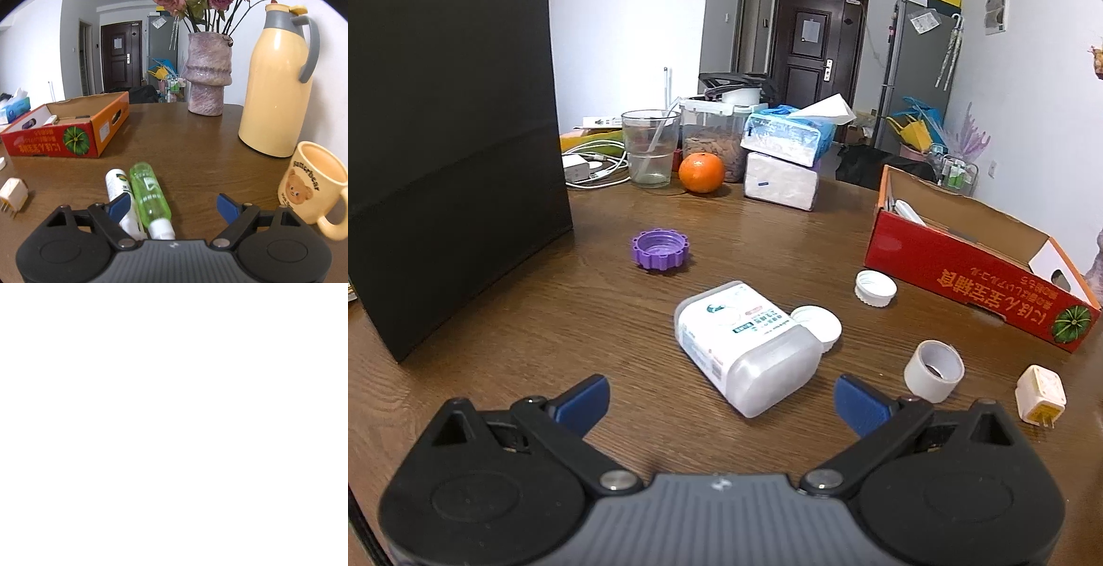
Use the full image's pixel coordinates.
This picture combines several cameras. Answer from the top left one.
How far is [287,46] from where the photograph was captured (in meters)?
0.178

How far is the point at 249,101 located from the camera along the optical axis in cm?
29.1

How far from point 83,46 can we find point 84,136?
13.224 feet

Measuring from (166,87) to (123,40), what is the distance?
3.168m

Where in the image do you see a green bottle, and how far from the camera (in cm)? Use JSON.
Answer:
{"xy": [150, 196], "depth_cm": 16.6}

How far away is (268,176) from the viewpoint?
24.0 cm

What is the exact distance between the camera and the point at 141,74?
419.5 centimetres

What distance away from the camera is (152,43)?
7.776 ft

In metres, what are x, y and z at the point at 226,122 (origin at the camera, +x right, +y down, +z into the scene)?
(0.143, -0.097, 0.427)

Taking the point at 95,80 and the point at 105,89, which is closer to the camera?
the point at 95,80

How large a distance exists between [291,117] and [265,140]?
0.070 m

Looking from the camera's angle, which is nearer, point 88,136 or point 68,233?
point 68,233

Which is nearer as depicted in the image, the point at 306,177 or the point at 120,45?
the point at 306,177

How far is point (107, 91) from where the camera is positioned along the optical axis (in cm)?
427.8

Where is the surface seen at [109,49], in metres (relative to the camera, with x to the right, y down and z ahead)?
(-1.862, -3.081, 3.593)

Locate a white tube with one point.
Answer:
(121, 189)

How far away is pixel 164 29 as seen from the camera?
2.223 meters

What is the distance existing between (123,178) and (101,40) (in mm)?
5039

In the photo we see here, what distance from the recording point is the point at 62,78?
202.0 cm
